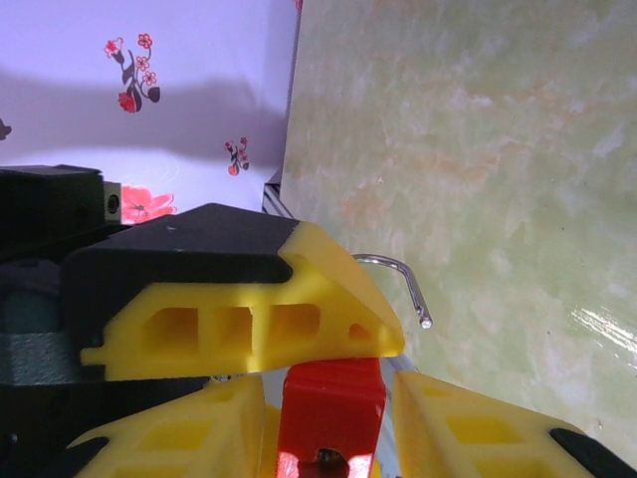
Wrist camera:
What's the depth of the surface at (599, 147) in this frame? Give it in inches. Roughly 6.6in.
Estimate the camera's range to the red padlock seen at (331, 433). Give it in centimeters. Roughly 7.7cm.
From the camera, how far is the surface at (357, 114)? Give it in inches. Roughly 14.9in.
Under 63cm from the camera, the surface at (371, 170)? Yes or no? Yes.
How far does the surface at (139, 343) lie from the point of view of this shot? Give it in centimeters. Roughly 7.0cm.
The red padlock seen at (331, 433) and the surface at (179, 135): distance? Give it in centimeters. Roughly 64.6cm.
